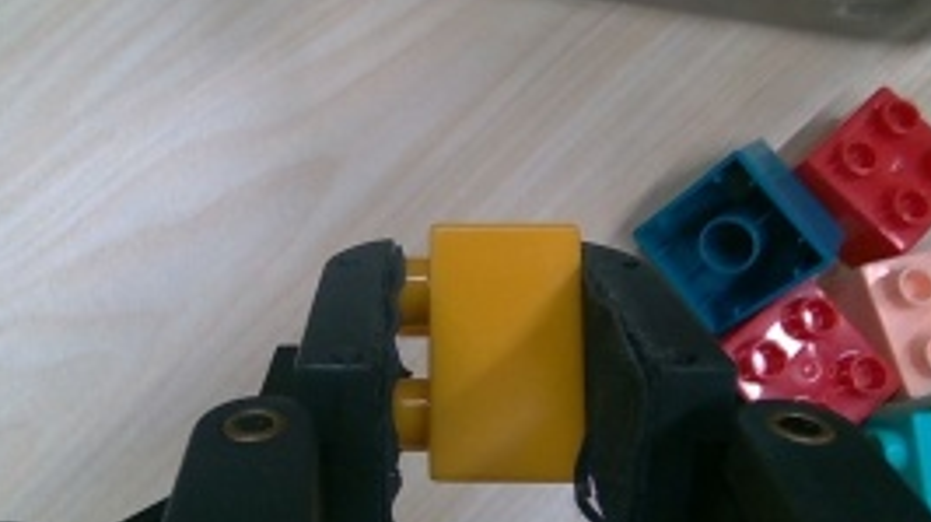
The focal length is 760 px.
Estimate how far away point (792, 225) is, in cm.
17.2
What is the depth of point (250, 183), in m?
0.19
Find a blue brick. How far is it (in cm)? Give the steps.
Position in the image: (743, 239)
Endpoints: (698, 184), (782, 291)
Span in the image = sqrt((782 - 698)**2 + (291 - 184)**2) = 136 px
Real span ~ 3.1 cm
Depth = focal length * real span / span in the image = 760 * 3.1 / 136 = 17.3 cm
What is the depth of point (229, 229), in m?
0.19
